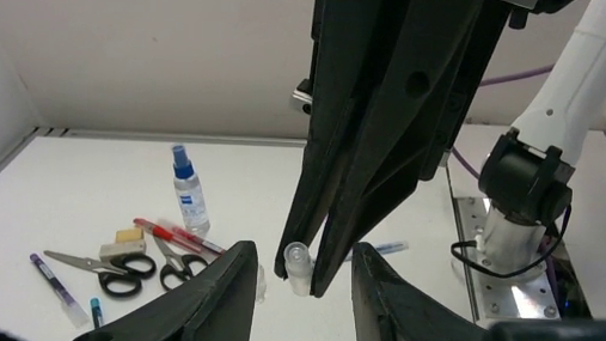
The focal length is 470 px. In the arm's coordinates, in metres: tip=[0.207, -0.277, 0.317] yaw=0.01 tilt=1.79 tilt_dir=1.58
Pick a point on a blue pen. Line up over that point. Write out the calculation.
Blue pen: at (97, 316)
Spot straight below the gripper: (304, 281)
Error right in the image ≈ -0.249 m
Error up in the image ≈ 0.213 m (measured in the arm's xy plane; from this camera angle, the point appears below the landing spot)
Image right, in the arm's axes = (cos(yaw), sin(yaw)) = (cos(0.01), sin(0.01)) = (1.000, 0.010)
Image up, in the arm's axes = (-sin(yaw), cos(yaw)) = (-0.010, 1.000)
Move = error right × image right + error up × image up = -0.249 × (1.000, 0.010) + 0.213 × (-0.010, 1.000) = (-0.251, 0.211) m
New position = tip + move = (0.207, -0.277) + (-0.251, 0.211) = (-0.044, -0.066) m
Length of the move = √((-0.251)² + 0.211²) = 0.328 m
Lined up already (within 0.02 m)? 0.328 ≥ 0.02, so no
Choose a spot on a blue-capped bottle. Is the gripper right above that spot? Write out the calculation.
Blue-capped bottle: at (188, 187)
Spot straight below the gripper: (304, 281)
Error right in the image ≈ -0.162 m
Error up in the image ≈ 0.347 m
Image right, in the arm's axes = (cos(yaw), sin(yaw)) = (cos(0.01), sin(0.01)) = (1.000, 0.010)
Image up, in the arm's axes = (-sin(yaw), cos(yaw)) = (-0.010, 1.000)
Move = error right × image right + error up × image up = -0.162 × (1.000, 0.010) + 0.347 × (-0.010, 1.000) = (-0.165, 0.345) m
New position = tip + move = (0.207, -0.277) + (-0.165, 0.345) = (0.042, 0.068) m
Length of the move = √((-0.165)² + 0.345²) = 0.382 m
Lined up (within 0.02 m)? 0.382 ≥ 0.02, so no
